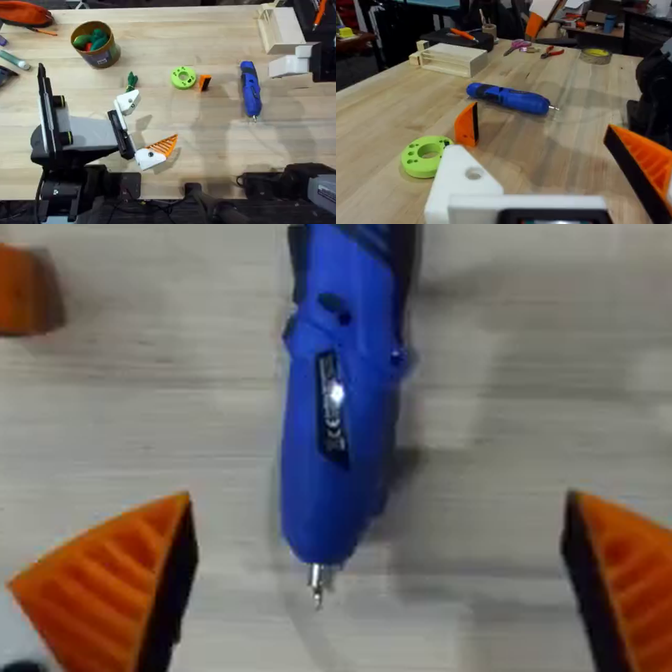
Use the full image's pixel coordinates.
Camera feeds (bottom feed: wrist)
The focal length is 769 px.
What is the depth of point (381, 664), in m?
0.39
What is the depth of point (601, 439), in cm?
36.8
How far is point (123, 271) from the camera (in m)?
0.37
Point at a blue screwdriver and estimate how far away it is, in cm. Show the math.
Pixel: (345, 340)
Edges: (285, 352), (409, 357)
Size in the image = √((409 − 285)² + (357 − 352)²) = 124 px
Actual size ≈ 5.4 cm
Distance from the camera = focal length × actual size / size in the image = 769 × 5.4 / 124 = 33.5 cm
